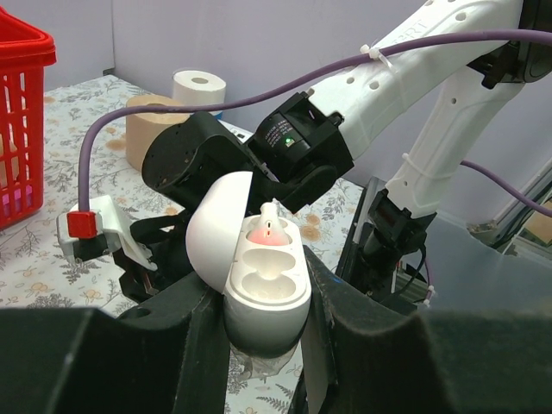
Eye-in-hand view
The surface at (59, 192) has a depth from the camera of 518 mm.
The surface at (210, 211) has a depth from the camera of 98 mm.
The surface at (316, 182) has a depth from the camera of 282 mm.
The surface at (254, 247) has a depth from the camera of 106 mm.
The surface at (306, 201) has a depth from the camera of 294 mm.
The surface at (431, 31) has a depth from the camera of 273 mm.
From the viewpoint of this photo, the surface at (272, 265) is 103 mm away.
